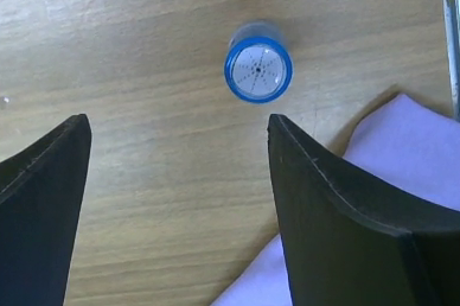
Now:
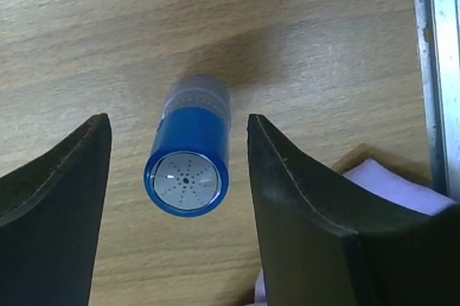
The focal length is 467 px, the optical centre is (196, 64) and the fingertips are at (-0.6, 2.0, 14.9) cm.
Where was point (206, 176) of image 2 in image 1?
[275, 65]
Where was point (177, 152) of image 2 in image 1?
[252, 46]
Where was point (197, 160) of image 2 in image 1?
[268, 53]
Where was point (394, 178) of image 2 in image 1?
[422, 109]
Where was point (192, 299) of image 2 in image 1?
[239, 230]
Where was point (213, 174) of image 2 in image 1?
[280, 64]
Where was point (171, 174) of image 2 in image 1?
[247, 64]
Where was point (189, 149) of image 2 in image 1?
[262, 44]
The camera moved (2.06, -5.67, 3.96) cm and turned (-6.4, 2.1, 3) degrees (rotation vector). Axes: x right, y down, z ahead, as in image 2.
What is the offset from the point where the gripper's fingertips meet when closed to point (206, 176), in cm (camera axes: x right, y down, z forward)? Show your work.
Match in image 1: (275, 65)
Lens distortion: small
Corrected for the turn = (275, 65) rotated by (6.4, -2.1, -3) degrees = (257, 9)
Disparity in y = 9 - 176 = -167 px
Pixels from centre = 9 - 64 = -55 px
Depth = (focal length · move down - pixels from centre · move ahead) / disparity = (467 · (-5.67) - (-55) · 3.96) / (-167) = (-2647.89 - (-217.8)) / (-167) = -2430.09 / (-167) = 14.6 cm
Right of the camera = (x - centre x) · depth / focal length = (206 - 196) · 14.6 / 467 = 0.3 cm
Down from the camera = (y - centre y) · depth / focal length = (176 - 64) · 14.6 / 467 = 3.5 cm
Offset = (right, down, depth) - fingertips = (0.3, 3.5, 14.6) - (-0.6, 2.0, 14.9) = (0.9, 1.5, -0.3) cm
Between the fingers? yes
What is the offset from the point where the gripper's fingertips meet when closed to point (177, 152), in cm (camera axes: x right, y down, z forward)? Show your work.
Match in image 1: (252, 46)
Lens distortion: small
Corrected for the turn = (252, 46) rotated by (6.4, -2.1, -3) degrees = (233, -9)
Disparity in y = -9 - 152 = -161 px
Pixels from centre = -9 - 64 = -73 px
Depth = (focal length · move down - pixels from centre · move ahead) / disparity = (467 · (-5.67) - (-73) · 3.96) / (-161) = (-2647.89 - (-289.08)) / (-161) = -2358.81 / (-161) = 14.7 cm
Right of the camera = (x - centre x) · depth / focal length = (177 - 196) · 14.7 / 467 = -0.6 cm
Down from the camera = (y - centre y) · depth / focal length = (152 - 64) · 14.7 / 467 = 2.8 cm
Offset = (right, down, depth) - fingertips = (-0.6, 2.8, 14.7) - (-0.6, 2.0, 14.9) = (0.0, 0.8, -0.2) cm
Between the fingers? yes
